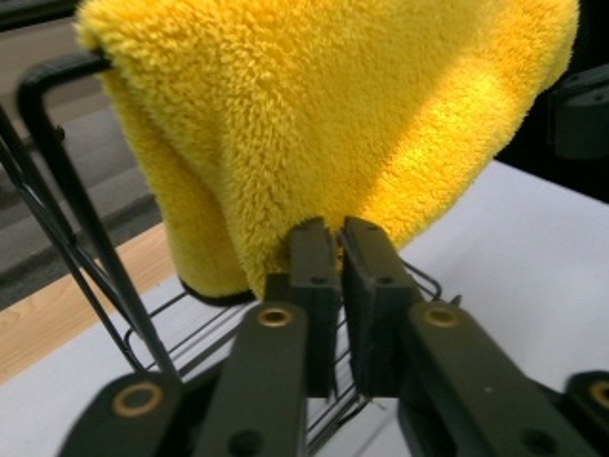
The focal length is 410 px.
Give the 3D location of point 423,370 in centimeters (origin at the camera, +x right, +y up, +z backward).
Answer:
(1.8, -2.2, -6.4)

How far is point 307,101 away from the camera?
108 mm

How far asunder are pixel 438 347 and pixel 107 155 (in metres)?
1.86

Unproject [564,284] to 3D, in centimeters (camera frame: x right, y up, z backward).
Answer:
(22.9, -5.0, -36.9)

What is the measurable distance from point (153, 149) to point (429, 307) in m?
0.07

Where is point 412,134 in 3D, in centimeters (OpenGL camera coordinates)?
(3.6, 3.2, -14.2)

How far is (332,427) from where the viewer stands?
0.28 m

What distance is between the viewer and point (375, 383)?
0.272ft

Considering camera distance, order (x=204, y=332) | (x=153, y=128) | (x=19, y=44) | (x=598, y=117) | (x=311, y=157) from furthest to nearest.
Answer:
(x=19, y=44) > (x=204, y=332) > (x=598, y=117) > (x=311, y=157) > (x=153, y=128)

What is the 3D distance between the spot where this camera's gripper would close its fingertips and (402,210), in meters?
0.04

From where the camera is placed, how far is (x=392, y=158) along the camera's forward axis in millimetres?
140

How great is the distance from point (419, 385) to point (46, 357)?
0.34 meters

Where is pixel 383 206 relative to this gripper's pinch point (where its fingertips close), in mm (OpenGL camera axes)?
(20, 15, -25)

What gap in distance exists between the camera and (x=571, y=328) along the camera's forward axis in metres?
0.34

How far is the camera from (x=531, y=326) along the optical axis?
33.7 centimetres

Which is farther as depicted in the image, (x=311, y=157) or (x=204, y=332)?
(x=204, y=332)

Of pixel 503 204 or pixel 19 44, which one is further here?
pixel 19 44

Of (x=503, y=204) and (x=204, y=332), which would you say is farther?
(x=503, y=204)

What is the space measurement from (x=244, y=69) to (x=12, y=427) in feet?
1.04

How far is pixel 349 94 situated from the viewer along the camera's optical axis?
0.387 ft

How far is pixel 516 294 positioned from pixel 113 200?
1.43 metres

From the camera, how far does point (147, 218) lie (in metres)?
1.41

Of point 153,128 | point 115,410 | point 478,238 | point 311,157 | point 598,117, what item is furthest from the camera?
point 478,238

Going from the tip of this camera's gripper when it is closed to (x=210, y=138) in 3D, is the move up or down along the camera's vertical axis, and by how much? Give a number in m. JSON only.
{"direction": "up", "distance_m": 0.029}

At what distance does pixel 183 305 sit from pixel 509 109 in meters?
0.29

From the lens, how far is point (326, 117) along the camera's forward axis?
115 mm

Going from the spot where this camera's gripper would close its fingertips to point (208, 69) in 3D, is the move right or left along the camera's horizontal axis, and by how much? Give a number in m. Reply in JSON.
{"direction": "left", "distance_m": 0.027}
